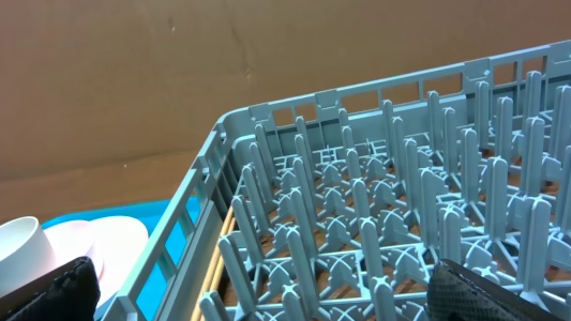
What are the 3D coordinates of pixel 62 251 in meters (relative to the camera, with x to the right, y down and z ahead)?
(-0.244, 0.100, 0.365)

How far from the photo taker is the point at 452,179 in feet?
1.287

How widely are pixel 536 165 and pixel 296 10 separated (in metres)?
0.376

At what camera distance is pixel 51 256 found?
34.1 cm

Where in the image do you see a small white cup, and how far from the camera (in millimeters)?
[1, 258], 297 millimeters

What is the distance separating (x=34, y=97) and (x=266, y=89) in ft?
1.569

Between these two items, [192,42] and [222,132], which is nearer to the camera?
[222,132]

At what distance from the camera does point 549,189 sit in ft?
1.189

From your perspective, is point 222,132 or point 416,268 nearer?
point 416,268

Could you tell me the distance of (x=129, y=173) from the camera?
2.110 feet

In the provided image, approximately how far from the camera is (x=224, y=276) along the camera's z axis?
13.91 inches

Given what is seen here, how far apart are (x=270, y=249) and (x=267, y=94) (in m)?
0.313

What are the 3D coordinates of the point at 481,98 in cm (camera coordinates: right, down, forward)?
(23.8, -7.5, 43.6)

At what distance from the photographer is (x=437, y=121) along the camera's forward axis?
0.466 metres

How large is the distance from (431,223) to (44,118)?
0.745 m

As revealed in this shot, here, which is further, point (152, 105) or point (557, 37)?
point (152, 105)

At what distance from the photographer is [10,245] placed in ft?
1.026

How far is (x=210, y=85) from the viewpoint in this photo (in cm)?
60.4
